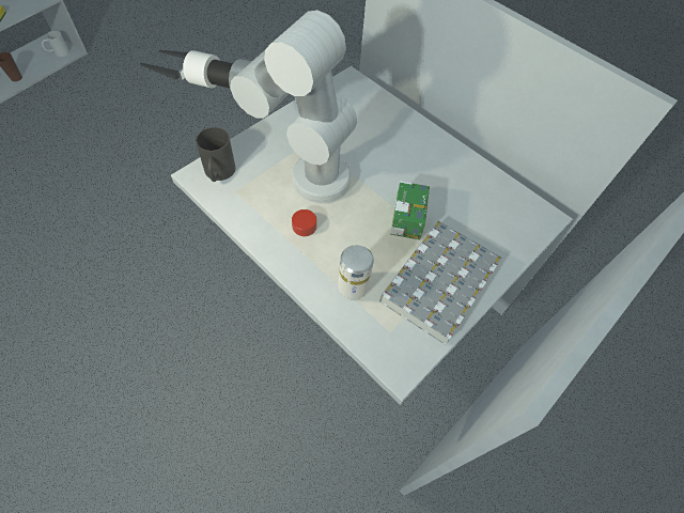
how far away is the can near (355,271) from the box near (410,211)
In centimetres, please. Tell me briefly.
My estimate is 23.8 centimetres.

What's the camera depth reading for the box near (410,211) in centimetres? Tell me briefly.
Close to 106.2 centimetres.

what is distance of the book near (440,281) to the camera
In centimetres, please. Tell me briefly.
Around 100.9 centimetres.

